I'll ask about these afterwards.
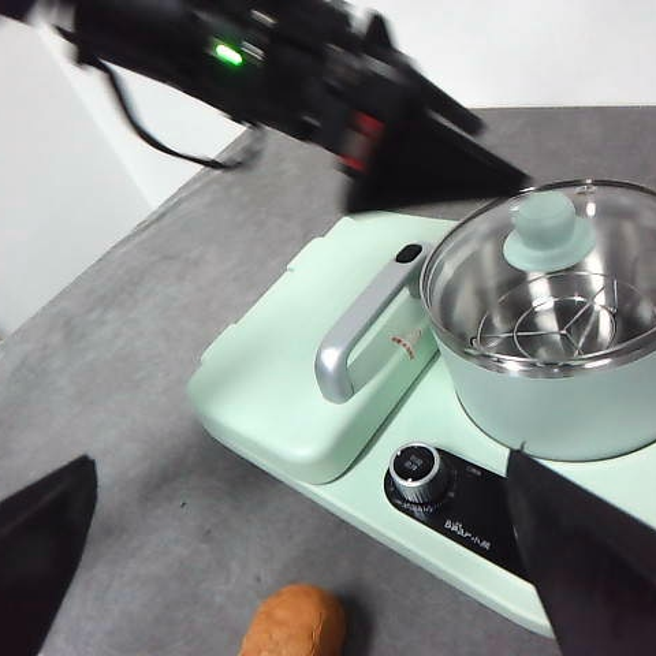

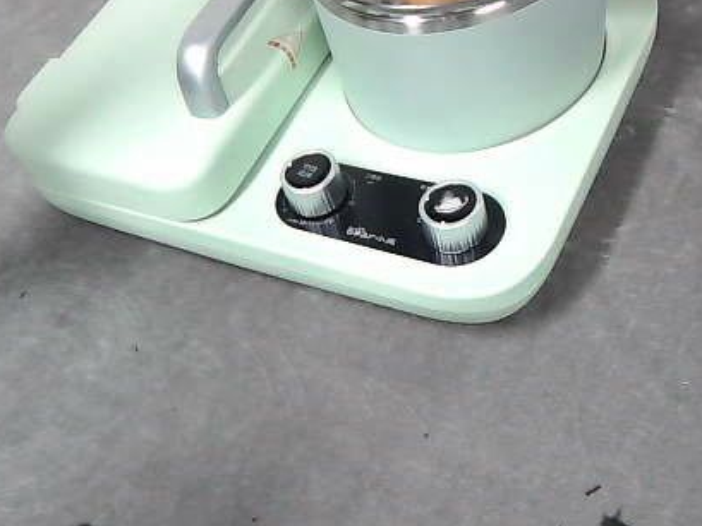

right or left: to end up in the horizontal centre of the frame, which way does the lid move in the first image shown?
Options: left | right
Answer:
left
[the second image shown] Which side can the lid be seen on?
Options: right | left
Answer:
left
